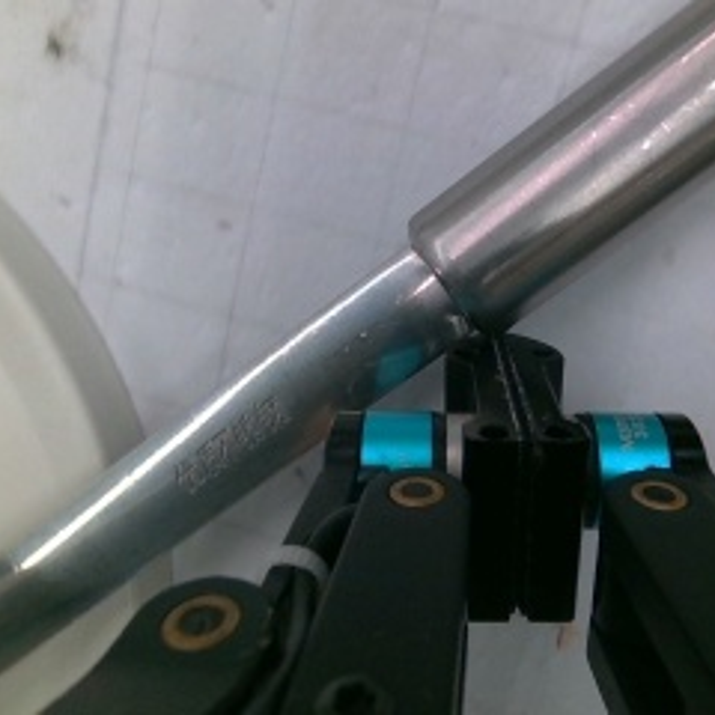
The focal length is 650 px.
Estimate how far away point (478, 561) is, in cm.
7.6
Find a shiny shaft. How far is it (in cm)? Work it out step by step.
Position in the image: (695, 87)
Opposite edges: (620, 60), (702, 167)
Size in the image = √((702 - 620)² + (167 - 60)²) = 135 px
Real size ≈ 2.1 cm
Depth = focal length × real size / size in the image = 650 × 2.1 / 135 = 10.1 cm
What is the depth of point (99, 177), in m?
0.12
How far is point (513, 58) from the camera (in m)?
0.11
